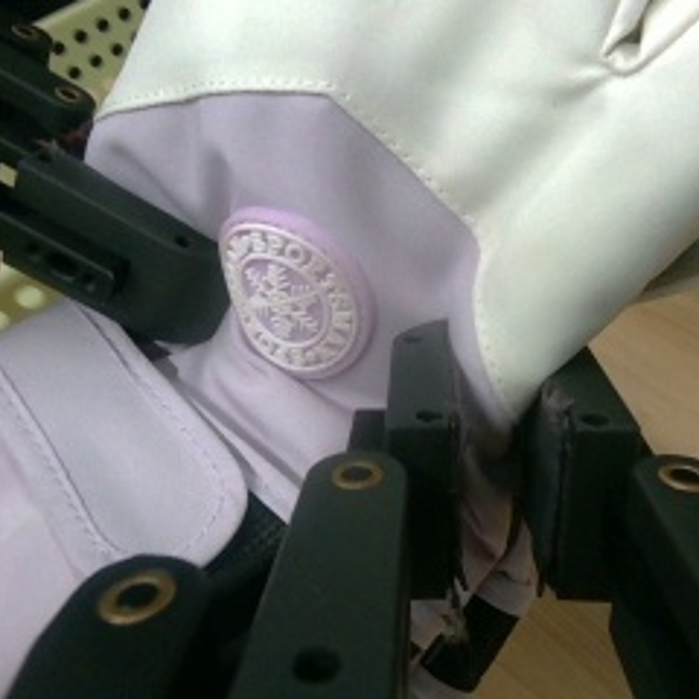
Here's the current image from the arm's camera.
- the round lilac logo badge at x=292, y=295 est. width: 2.6 centimeters.
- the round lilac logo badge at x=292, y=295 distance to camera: 9.5 centimeters.
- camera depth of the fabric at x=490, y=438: 9.5 centimeters.
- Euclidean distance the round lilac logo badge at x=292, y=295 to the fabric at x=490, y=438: 3.7 centimeters.
